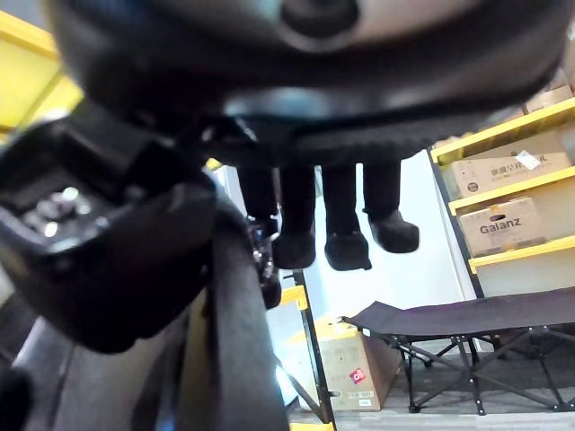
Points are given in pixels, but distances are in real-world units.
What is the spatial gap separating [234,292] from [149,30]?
1.93 inches

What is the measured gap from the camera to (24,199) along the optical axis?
49mm

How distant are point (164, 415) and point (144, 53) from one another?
0.072m

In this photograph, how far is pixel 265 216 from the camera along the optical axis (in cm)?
11.0

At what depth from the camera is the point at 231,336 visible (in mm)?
55

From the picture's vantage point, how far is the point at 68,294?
0.049 metres

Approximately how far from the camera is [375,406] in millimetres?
1494

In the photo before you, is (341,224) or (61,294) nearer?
(61,294)

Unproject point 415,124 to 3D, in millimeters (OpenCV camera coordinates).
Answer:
(25, -20, 55)

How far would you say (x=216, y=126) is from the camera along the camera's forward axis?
0.055 metres

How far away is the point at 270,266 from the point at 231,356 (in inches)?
1.92

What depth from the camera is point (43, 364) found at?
5.8cm

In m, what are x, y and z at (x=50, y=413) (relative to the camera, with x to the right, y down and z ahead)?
(-0.051, 0.040, 0.056)

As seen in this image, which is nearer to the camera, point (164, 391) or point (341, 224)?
point (164, 391)

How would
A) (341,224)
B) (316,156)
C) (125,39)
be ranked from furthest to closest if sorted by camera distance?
(341,224)
(316,156)
(125,39)

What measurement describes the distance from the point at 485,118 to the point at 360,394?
1.813 metres

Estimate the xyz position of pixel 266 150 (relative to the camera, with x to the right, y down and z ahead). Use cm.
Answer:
(-0.6, -1.6, 6.3)

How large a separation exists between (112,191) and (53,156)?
0.013m

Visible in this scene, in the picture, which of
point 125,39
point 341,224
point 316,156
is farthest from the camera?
point 341,224

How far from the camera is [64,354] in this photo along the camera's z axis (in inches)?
2.41

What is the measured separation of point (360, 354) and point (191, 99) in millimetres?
1722

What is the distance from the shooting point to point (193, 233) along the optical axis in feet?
0.198

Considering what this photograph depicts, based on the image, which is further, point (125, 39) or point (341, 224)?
point (341, 224)
